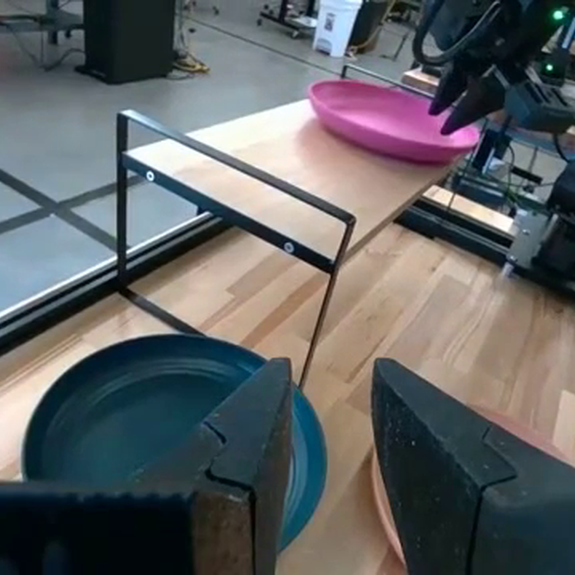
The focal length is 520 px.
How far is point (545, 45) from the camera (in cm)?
42.0
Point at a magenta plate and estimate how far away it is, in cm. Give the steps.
Pixel: (400, 138)
Opposite edges: (308, 98), (475, 146)
Size in pixels = √((475 - 308)² + (146 - 98)²) = 174 px
True size ≈ 18.7 cm
Distance = focal length · true size / size in pixels = 520 · 18.7 / 174 = 55.9 cm
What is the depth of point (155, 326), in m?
0.47
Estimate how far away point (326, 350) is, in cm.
49.8
